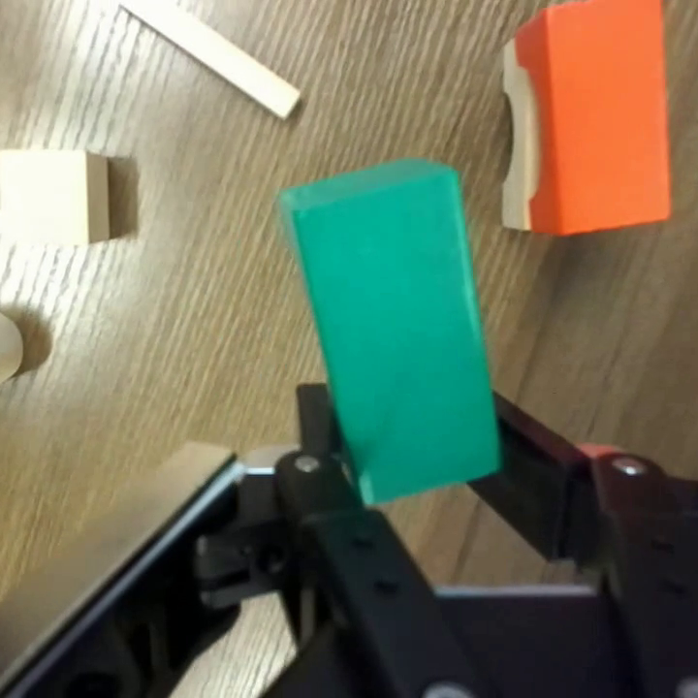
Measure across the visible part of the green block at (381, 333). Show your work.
Actual size ≈ 3.0 cm
Edges: (320, 349), (477, 309)
Apparent size = √((477 - 320)² + (349 - 309)²) = 162 px
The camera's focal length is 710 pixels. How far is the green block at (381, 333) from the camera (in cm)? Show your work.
Distance from the camera = focal length · actual size / apparent size = 710 · 3.0 / 162 = 13.1 cm
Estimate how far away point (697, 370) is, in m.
0.261
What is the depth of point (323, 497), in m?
0.110
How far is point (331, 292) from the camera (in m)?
0.131
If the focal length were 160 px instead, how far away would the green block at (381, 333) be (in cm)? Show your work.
Distance from the camera = focal length · actual size / apparent size = 160 · 3.0 / 162 = 3.0 cm
